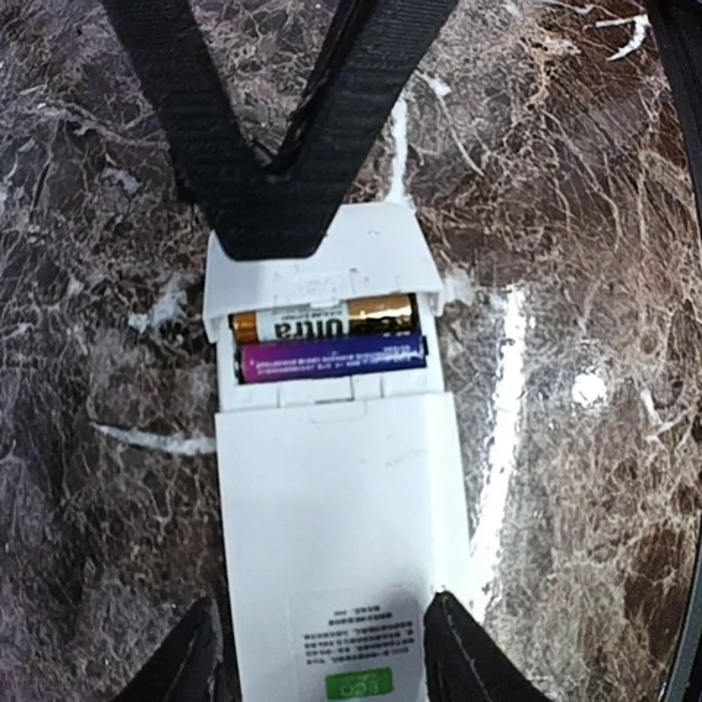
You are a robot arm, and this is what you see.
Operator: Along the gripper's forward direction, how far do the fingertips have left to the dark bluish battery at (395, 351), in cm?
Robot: About 4.3 cm, forward only.
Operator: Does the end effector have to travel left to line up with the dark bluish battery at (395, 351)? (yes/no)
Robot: no
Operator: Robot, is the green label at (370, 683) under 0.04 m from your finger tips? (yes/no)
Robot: yes
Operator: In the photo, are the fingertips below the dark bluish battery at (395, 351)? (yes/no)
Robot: Yes.
